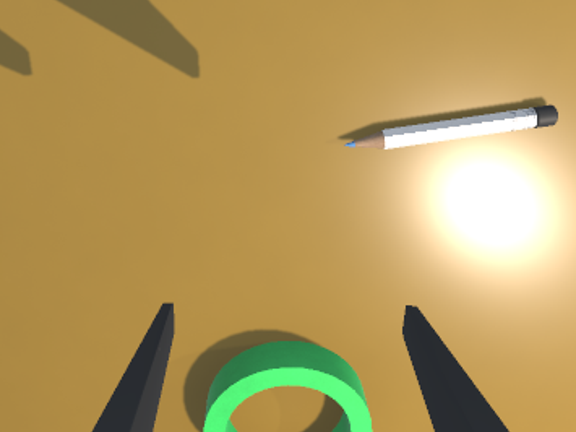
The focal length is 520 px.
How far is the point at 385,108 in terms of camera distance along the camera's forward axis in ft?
0.871

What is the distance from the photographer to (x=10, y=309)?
0.990 feet

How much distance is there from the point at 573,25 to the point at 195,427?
318mm

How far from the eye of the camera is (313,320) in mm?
316

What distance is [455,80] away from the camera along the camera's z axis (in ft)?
0.859

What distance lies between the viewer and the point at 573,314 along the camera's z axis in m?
0.324

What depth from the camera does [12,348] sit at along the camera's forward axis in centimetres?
31.3

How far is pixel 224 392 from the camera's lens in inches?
11.97

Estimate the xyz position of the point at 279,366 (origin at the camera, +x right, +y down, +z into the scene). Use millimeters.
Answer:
(-5, 85, 301)

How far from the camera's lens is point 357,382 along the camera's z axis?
0.324m

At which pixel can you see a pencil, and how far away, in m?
(459, 129), 0.262 m

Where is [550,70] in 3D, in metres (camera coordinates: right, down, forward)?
(0.131, -0.073, 0.263)

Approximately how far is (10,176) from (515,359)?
31.6 centimetres
